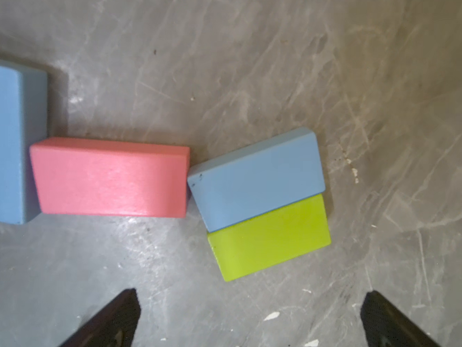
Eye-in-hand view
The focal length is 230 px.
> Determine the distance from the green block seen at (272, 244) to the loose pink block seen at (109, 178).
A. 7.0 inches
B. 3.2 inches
B
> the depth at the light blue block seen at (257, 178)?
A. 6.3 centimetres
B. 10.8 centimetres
B
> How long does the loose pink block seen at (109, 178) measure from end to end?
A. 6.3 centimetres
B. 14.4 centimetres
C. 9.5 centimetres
A
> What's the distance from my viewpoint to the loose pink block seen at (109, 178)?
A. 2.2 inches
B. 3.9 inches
B
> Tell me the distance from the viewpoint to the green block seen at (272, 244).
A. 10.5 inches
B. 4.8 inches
B
